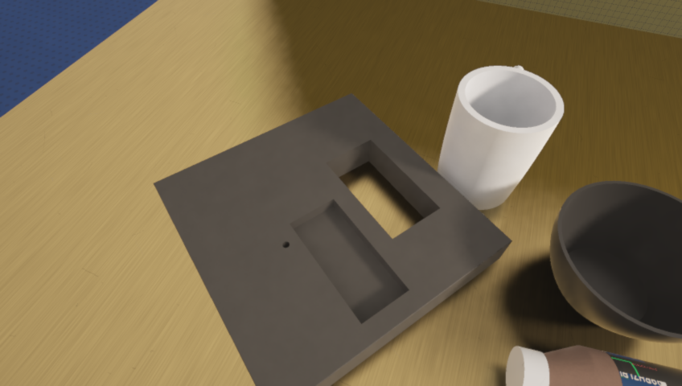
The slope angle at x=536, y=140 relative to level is 89°.
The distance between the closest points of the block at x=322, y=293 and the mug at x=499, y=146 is 6 mm.
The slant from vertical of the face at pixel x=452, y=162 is 2°.
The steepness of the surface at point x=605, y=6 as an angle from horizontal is 90°.
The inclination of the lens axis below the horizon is 54°.
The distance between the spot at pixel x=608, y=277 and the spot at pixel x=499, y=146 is 130 mm.
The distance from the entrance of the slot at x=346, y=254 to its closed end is 9 mm.
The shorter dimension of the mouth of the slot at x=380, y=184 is 46 mm.
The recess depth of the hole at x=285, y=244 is 6 mm.
